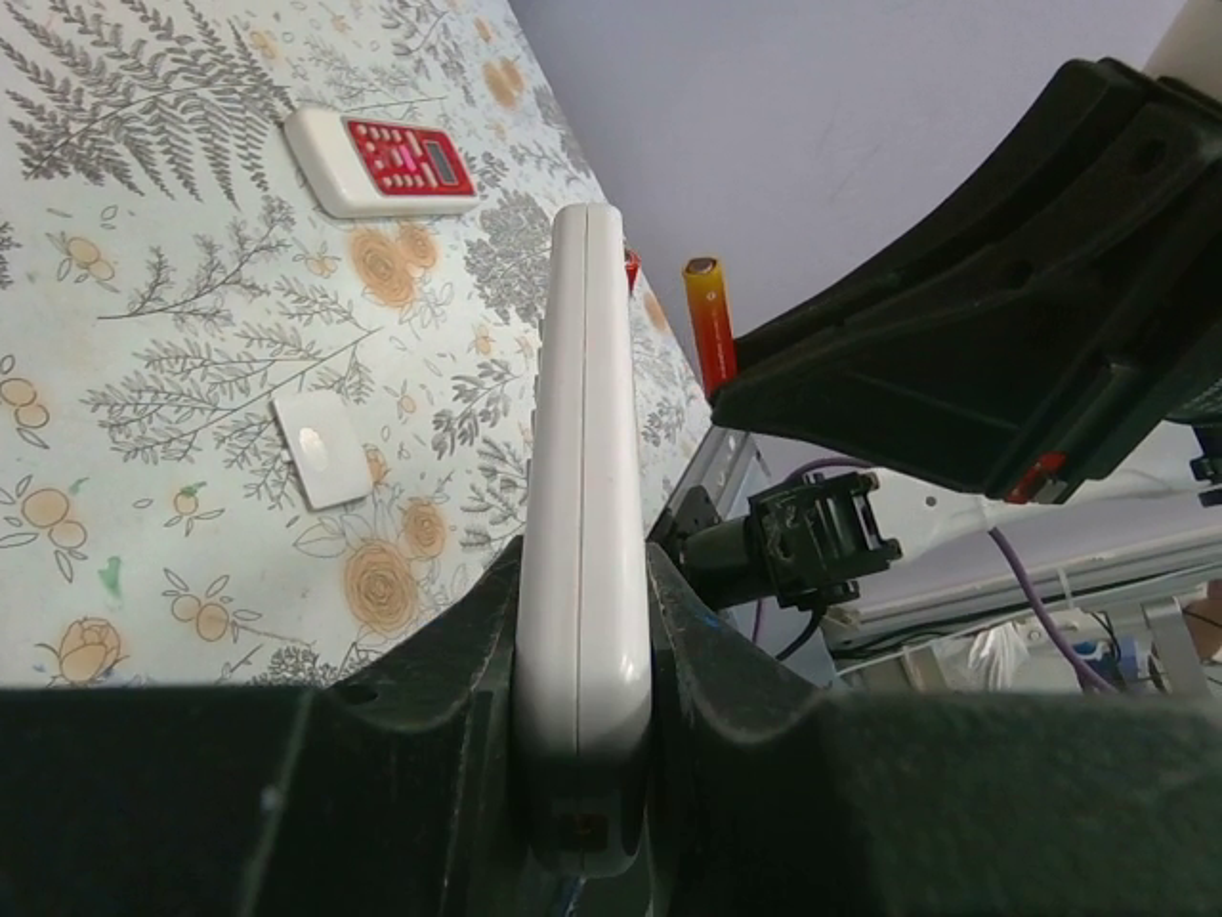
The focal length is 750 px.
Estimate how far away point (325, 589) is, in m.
0.294
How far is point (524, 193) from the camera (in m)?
0.564
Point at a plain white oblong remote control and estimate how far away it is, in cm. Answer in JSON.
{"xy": [583, 673], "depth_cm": 8.5}
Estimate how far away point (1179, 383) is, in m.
0.176
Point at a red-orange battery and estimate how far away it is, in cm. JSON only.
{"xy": [701, 276], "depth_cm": 19.0}
